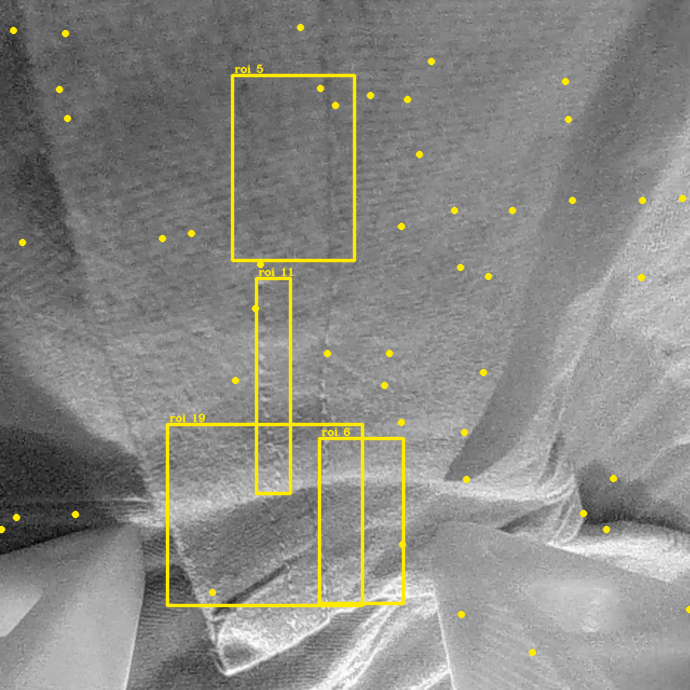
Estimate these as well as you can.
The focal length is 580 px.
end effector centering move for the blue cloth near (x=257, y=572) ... 0.5 cm left, 1.1 cm down
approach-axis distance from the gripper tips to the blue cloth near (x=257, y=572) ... 0.6 cm
